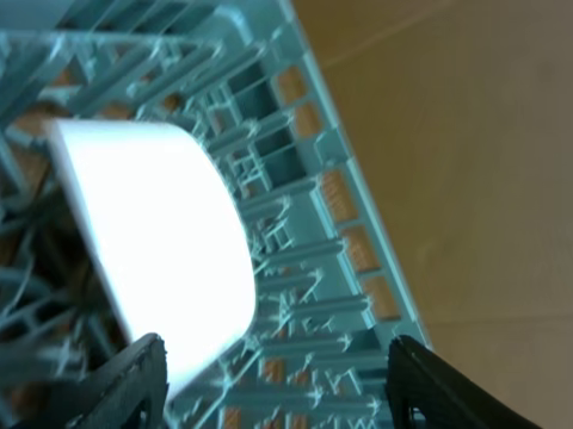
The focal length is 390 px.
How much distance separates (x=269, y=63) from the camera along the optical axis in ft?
1.081

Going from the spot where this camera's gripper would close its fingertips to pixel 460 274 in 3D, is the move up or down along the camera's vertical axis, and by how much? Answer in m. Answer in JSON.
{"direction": "down", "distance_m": 0.043}

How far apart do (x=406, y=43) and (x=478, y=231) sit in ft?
0.784

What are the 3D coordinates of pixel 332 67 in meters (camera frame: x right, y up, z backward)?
(0.057, 0.184, -0.483)

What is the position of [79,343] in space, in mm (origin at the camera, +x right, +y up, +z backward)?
(-110, -68, -201)

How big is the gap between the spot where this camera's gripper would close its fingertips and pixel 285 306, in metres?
0.250

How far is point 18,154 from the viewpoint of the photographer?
7.97 inches

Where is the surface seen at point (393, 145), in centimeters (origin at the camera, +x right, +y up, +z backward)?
(13.3, 8.6, -48.6)

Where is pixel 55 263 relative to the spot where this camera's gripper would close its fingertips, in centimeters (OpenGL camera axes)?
(-12.0, 0.8, -10.6)

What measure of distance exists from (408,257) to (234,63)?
0.356 metres

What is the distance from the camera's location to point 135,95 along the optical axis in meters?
0.266

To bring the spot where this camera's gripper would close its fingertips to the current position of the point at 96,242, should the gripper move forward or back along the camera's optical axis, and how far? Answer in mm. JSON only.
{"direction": "forward", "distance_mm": 23}

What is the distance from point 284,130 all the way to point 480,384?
1.502 ft

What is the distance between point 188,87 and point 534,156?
0.367 m

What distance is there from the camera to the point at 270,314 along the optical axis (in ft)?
1.073

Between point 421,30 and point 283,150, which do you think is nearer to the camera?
point 283,150

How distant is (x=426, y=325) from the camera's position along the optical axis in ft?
1.808

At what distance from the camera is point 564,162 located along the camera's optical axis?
0.413m

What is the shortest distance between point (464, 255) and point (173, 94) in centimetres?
39.5

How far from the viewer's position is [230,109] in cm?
35.5

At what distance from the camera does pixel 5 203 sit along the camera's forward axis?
0.626 ft

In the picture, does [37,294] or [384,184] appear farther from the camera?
[384,184]

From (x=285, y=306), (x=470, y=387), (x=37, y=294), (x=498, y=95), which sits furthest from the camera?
(x=498, y=95)

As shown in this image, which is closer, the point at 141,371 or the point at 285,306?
the point at 141,371

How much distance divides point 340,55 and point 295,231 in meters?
0.241

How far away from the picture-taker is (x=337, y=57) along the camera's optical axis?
47.7 centimetres

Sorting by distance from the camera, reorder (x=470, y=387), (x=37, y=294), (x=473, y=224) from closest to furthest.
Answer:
1. (x=470, y=387)
2. (x=37, y=294)
3. (x=473, y=224)
